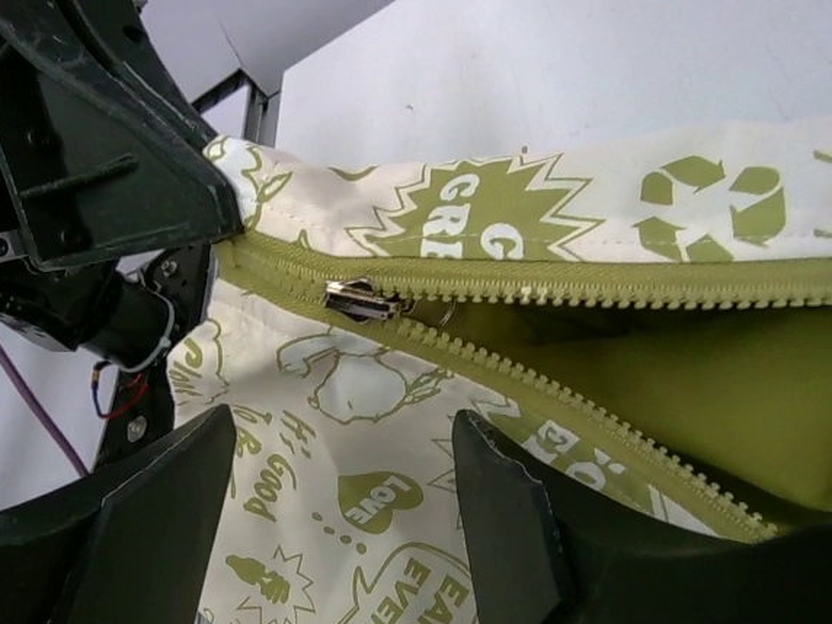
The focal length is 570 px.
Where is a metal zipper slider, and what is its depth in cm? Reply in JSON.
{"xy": [364, 298], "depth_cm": 13.8}
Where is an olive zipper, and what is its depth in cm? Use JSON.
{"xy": [600, 284], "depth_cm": 12.4}
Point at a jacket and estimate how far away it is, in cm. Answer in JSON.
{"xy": [381, 584], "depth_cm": 18.7}
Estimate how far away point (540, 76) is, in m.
0.362
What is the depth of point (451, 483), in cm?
17.0
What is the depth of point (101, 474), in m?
0.097
